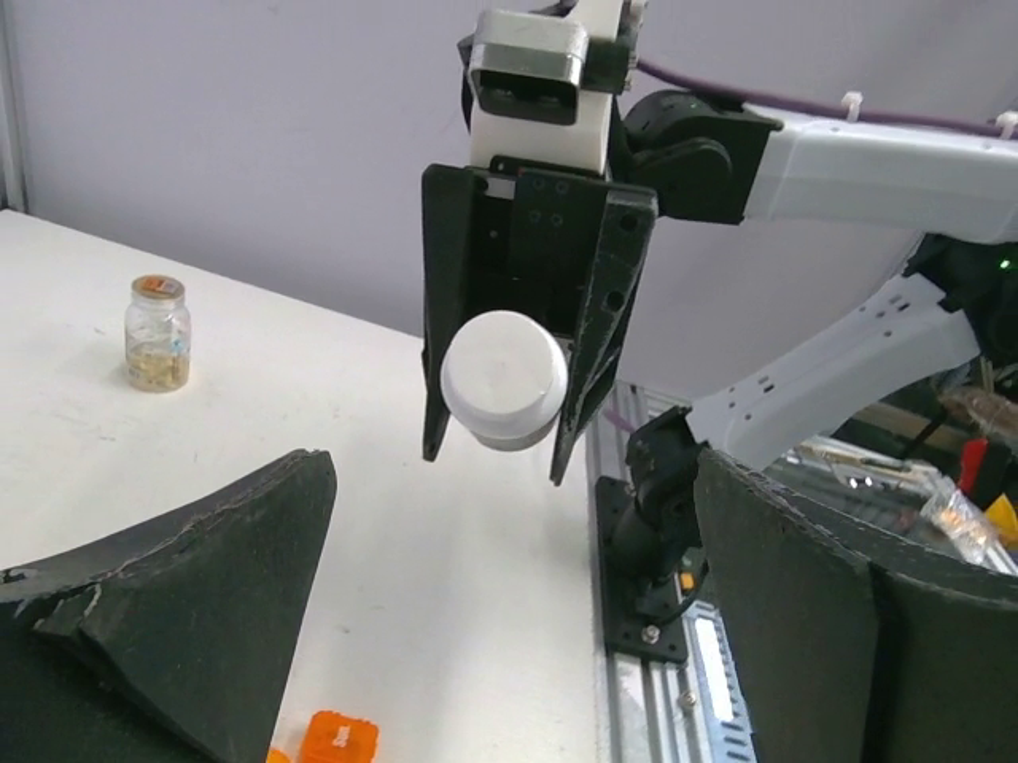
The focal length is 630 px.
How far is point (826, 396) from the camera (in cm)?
43.9
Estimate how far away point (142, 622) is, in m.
0.076
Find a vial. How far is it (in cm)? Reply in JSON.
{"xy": [156, 318], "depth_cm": 51.6}
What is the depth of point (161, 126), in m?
0.685
